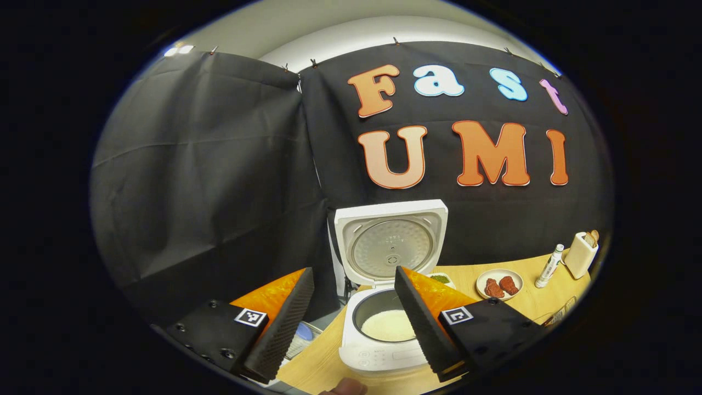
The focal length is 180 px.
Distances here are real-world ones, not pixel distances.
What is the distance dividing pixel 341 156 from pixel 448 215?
0.644 m

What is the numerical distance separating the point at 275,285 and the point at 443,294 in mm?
118

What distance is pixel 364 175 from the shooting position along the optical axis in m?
0.903

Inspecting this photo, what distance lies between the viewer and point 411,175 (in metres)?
0.729

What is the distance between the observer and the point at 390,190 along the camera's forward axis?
0.811 m

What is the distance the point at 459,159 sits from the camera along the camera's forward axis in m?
0.580

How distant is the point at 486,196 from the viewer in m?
0.546

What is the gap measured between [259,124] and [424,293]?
864mm

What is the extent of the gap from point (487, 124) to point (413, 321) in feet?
2.473

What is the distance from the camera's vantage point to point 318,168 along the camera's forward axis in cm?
101.6

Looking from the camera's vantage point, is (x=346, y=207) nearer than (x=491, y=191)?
No

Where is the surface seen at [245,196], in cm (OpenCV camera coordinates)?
(-39.0, -1.6, 57.3)

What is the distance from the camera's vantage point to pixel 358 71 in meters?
0.719

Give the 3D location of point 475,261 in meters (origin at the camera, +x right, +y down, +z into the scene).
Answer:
(0.588, 0.332, 0.624)

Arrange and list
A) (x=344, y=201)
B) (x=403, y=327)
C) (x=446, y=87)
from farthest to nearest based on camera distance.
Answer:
1. (x=344, y=201)
2. (x=446, y=87)
3. (x=403, y=327)

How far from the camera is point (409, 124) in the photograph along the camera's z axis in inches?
26.25

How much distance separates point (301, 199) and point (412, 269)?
0.674 meters

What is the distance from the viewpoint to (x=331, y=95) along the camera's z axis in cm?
87.2

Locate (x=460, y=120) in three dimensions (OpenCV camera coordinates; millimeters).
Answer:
(436, -354, 525)

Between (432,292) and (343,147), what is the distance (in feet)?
3.001

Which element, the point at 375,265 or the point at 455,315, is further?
the point at 375,265

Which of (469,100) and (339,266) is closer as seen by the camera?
(469,100)

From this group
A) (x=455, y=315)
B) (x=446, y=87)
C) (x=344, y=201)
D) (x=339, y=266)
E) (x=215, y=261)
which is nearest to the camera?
(x=455, y=315)
